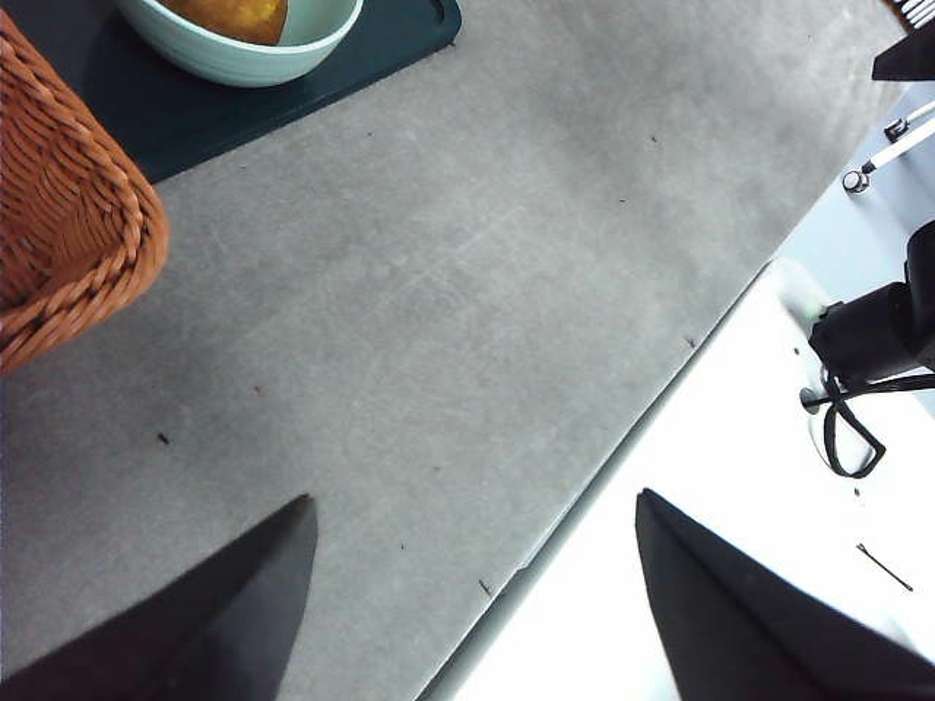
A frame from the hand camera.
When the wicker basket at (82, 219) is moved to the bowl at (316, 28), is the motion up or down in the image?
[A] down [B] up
B
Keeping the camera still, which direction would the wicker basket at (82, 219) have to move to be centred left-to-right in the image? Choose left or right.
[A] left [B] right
B
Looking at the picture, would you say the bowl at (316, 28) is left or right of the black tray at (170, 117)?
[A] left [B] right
B
